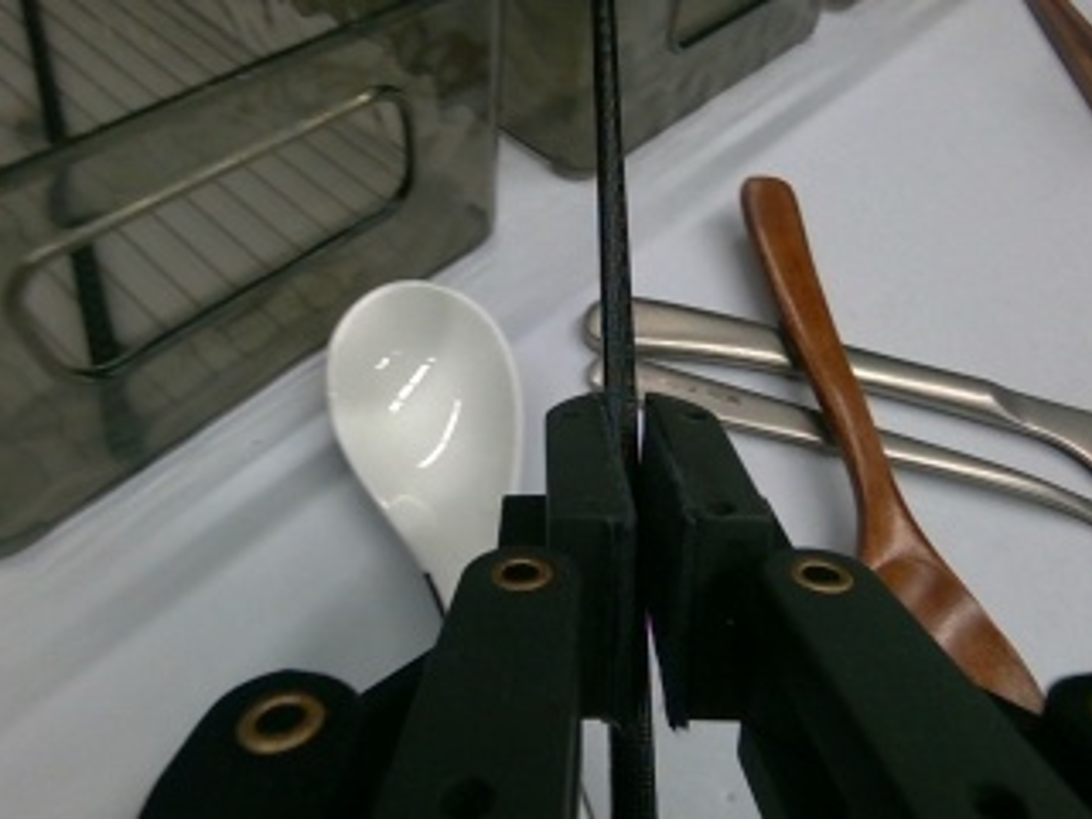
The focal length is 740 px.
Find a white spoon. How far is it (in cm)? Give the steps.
Position in the image: (421, 363)
Opposite edges: (360, 480), (518, 378)
Span in pixels = √((518 − 360)² + (480 − 378)²) = 188 px
Physical span ≈ 4.2 cm
Distance from the camera = focal length × physical span / span in pixels = 740 × 4.2 / 188 = 16.5 cm
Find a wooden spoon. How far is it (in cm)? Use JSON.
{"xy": [892, 551], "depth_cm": 15.6}
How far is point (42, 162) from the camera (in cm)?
10.8
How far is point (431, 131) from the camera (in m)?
0.167
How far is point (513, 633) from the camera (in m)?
0.062
